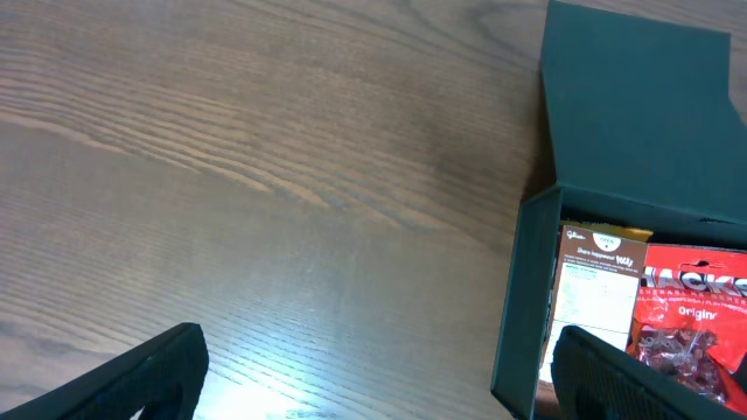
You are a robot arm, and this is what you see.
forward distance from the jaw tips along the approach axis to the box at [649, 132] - 27.5 cm
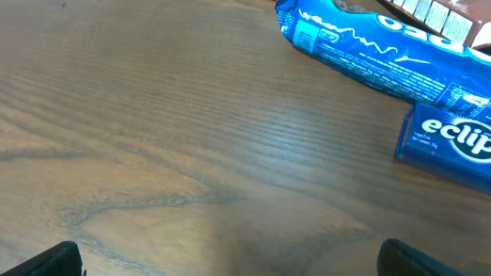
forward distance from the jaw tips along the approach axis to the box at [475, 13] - 14.7 cm
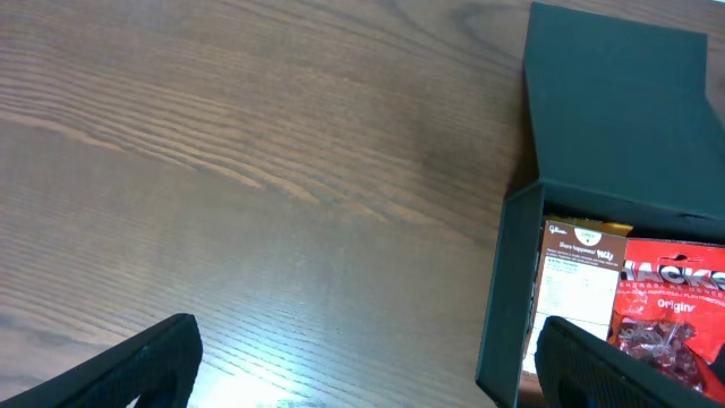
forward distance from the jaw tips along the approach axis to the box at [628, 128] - 27.8 cm
